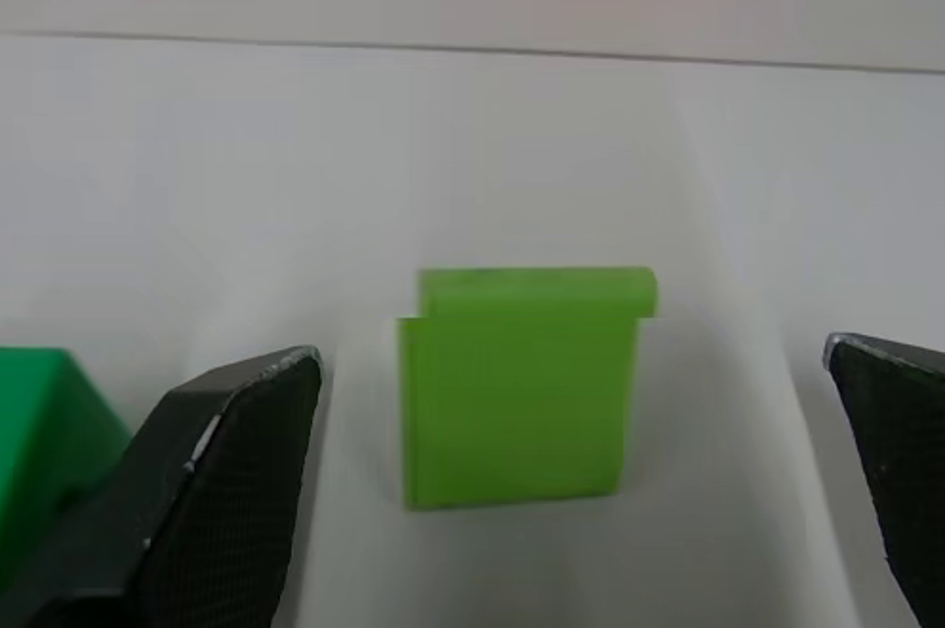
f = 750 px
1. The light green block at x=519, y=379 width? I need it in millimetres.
about 32 millimetres
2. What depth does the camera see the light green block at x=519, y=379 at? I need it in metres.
about 0.099 metres
